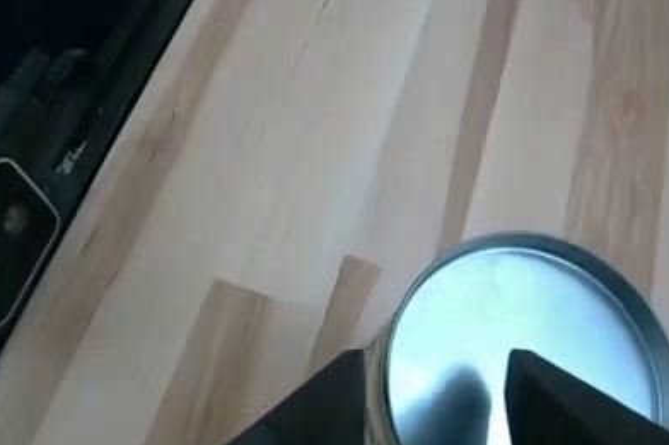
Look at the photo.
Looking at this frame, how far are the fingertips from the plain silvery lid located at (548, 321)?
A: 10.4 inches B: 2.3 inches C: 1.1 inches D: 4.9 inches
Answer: C
